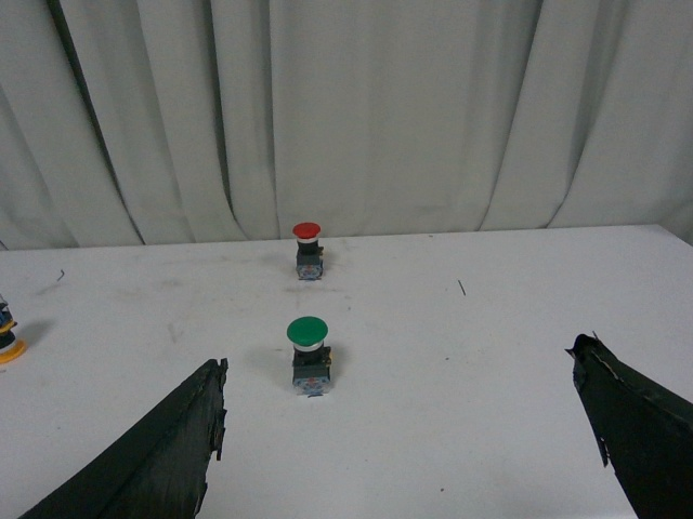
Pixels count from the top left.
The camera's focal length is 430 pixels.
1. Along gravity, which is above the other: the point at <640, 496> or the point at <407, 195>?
It's the point at <640, 496>.
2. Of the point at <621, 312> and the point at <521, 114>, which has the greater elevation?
It's the point at <521, 114>.
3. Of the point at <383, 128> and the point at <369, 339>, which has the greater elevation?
It's the point at <383, 128>.
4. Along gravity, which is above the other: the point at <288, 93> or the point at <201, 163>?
The point at <288, 93> is higher.
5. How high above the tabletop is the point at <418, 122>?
It's 18.9 cm up.
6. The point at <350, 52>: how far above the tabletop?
Its height is 28.1 cm.
